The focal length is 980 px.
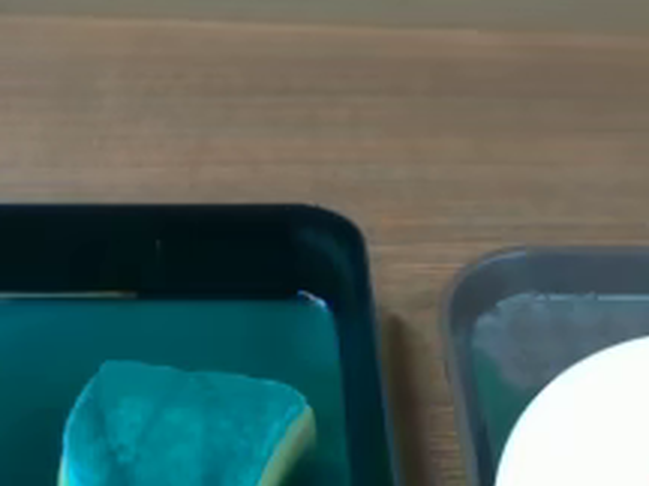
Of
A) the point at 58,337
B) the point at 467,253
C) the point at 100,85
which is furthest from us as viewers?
the point at 100,85

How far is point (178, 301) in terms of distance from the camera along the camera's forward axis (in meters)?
0.38

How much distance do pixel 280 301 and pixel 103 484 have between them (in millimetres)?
122

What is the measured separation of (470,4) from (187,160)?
0.753 feet

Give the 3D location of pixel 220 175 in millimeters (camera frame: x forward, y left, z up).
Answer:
(460, 48, 32)

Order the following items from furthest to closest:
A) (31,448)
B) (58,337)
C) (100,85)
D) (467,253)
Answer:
(100,85) > (467,253) > (58,337) > (31,448)

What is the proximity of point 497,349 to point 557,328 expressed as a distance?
2.8 centimetres

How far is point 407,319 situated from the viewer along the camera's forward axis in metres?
0.38

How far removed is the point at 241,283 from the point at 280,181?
9.0cm

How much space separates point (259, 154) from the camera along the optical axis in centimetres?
47.6

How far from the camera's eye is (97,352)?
0.36m

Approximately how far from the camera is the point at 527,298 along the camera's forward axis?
1.274 ft

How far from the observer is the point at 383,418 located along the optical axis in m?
0.29

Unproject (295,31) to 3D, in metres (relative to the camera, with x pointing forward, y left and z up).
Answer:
(0.592, 0.017, 0.131)

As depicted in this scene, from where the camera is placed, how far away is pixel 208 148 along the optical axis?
479mm

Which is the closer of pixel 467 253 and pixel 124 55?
pixel 467 253

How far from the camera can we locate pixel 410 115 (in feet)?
1.68

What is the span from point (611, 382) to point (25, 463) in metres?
0.19

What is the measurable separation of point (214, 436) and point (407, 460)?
0.228 feet

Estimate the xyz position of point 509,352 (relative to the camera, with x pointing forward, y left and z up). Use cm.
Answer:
(36.4, -6.9, -4.0)

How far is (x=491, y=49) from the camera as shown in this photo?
0.58 m

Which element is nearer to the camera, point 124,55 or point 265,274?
point 265,274

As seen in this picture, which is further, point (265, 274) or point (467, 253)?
point (467, 253)
